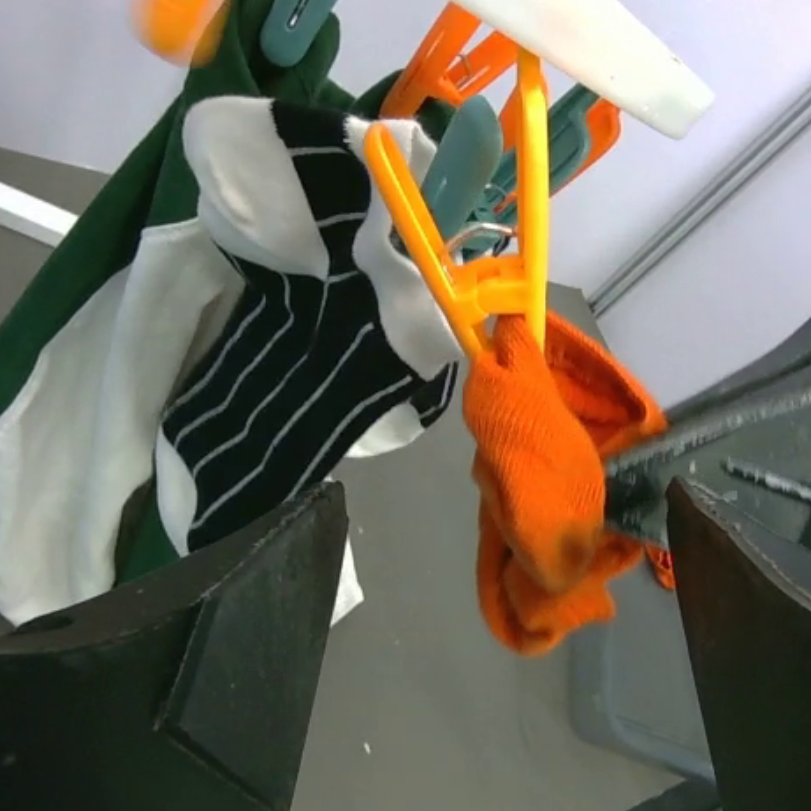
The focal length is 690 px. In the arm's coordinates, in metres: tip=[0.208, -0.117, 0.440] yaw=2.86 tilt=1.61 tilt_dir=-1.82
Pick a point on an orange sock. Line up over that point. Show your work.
Orange sock: pixel (535, 460)
Where the gripper would land: (504, 495)
Offset right in the picture ≈ 0.000 m
Offset up in the picture ≈ 0.003 m
Picture right, in the arm's axes = (cos(yaw), sin(yaw)) = (cos(2.86), sin(2.86)) = (-0.961, 0.278)
Picture up, in the arm's axes = (-sin(yaw), cos(yaw)) = (-0.278, -0.961)
Move = offset right × picture right + offset up × picture up = 0.000 × (-0.961, 0.278) + 0.003 × (-0.278, -0.961) = (-0.001, -0.003) m
Target = tip + move = (0.208, -0.117) + (-0.001, -0.003) = (0.207, -0.120) m
Length of the move = √((-0.001)² + (-0.003)²) = 0.003 m
Lined up to begin with (within 0.02 m)? 0.003 < 0.02, so yes
